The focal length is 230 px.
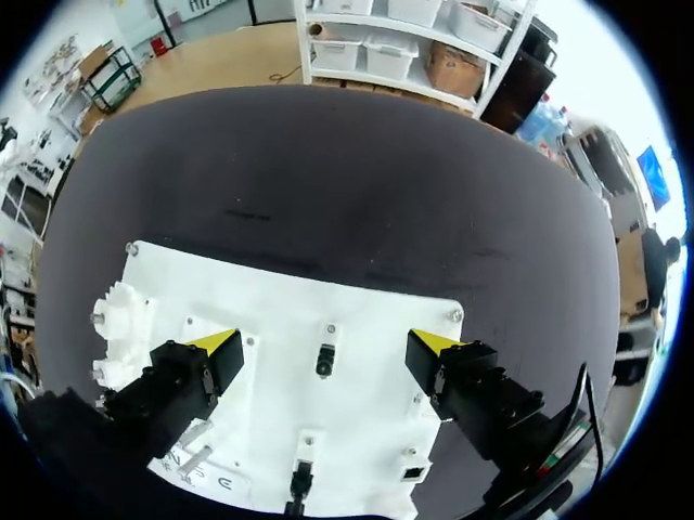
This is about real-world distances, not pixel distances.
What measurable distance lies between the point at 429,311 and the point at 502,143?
22.8 cm

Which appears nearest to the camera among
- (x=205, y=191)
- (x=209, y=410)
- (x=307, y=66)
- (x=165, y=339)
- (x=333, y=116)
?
(x=209, y=410)

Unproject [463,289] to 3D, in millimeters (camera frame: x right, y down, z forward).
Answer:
(99, 28, 154)

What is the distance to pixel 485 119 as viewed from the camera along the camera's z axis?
3.493 ft

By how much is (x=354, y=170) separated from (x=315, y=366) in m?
0.151

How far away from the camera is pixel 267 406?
0.125 meters

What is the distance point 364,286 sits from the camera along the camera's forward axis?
0.510ft

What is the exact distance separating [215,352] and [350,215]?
5.13 inches

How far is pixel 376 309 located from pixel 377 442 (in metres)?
0.100

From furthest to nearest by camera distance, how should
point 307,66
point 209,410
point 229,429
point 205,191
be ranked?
point 307,66, point 205,191, point 229,429, point 209,410

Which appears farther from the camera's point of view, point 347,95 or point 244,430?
point 347,95

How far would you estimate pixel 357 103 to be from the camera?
204 mm

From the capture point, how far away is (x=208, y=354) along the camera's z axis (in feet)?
0.225

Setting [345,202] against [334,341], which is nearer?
[334,341]

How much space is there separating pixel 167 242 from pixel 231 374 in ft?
0.469

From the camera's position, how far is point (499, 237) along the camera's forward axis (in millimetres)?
166

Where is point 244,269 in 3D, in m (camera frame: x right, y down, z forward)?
(-0.062, 0.011, 0.151)

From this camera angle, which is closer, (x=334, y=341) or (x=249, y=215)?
(x=334, y=341)

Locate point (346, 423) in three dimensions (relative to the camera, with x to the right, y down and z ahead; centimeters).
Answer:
(0.8, 11.4, 12.3)

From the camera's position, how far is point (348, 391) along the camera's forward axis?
5.10 inches

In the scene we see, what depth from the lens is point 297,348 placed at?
138 millimetres

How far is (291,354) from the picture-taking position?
0.447ft

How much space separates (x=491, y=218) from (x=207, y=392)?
232 millimetres
